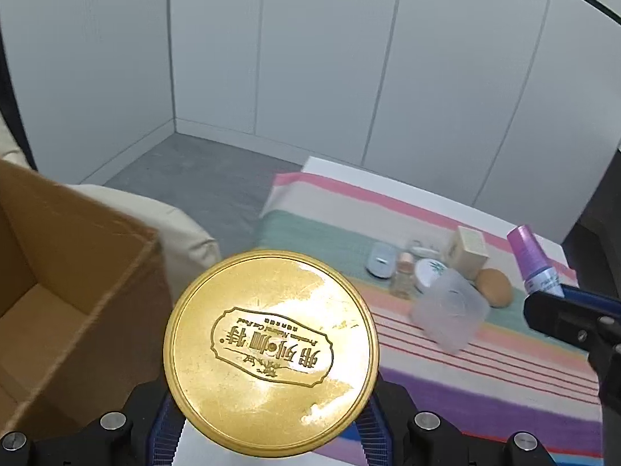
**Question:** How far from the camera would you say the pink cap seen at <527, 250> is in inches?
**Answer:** about 5.4 inches

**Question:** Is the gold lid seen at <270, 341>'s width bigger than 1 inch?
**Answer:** yes

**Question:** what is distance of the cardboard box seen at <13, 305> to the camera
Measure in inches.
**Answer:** about 15.3 inches

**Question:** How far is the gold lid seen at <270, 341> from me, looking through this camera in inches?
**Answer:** about 3.4 inches

